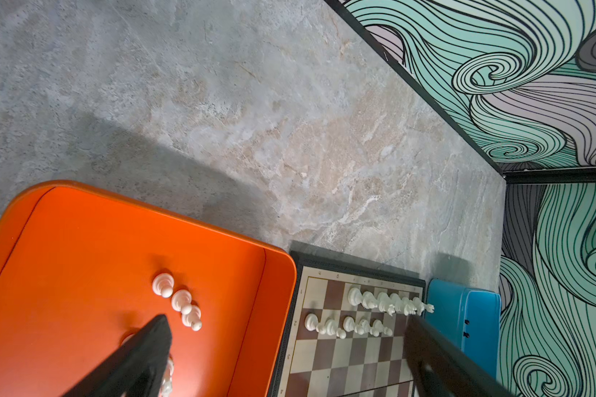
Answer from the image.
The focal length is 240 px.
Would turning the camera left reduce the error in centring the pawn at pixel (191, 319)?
Yes
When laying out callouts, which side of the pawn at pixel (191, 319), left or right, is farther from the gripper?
Left
